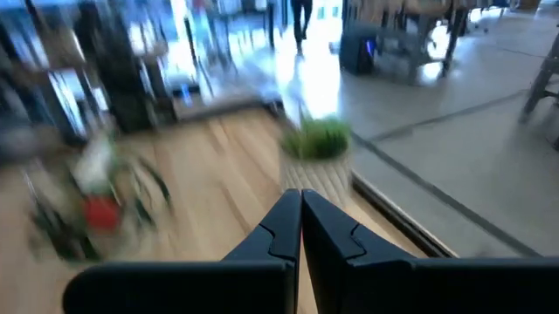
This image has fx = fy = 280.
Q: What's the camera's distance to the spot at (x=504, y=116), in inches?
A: Roughly 102.1 inches from the viewpoint.
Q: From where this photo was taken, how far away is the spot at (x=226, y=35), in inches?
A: 157.8 inches, roughly.
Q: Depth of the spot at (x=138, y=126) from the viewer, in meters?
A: 0.808 meters.
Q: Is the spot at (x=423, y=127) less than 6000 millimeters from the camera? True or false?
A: true
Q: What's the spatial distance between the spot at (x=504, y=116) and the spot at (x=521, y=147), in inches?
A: Approximately 21.5 inches.
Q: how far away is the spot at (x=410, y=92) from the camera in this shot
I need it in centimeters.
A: I'd say 310.6 centimeters.
